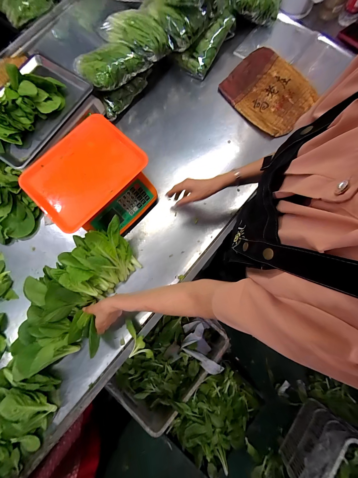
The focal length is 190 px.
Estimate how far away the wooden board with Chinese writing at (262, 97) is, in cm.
65.9
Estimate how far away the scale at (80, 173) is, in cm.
57.3
